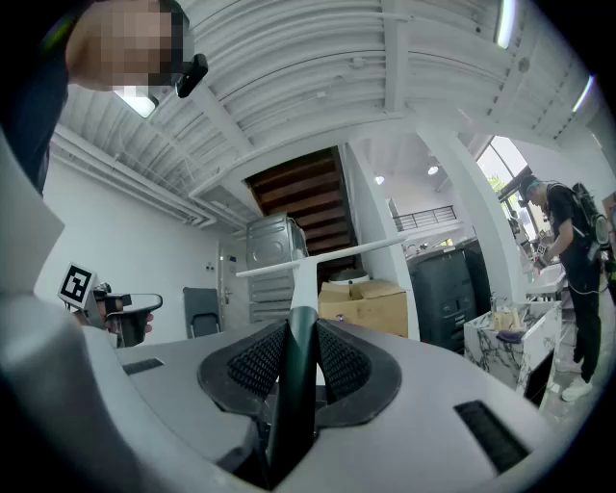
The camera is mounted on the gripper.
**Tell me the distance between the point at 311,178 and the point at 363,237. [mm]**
1127 mm

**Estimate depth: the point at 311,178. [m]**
1.917 m

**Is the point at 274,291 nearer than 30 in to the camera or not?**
nope

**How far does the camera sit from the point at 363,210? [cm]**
166.3 cm

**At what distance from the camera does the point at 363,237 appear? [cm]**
206.1 cm

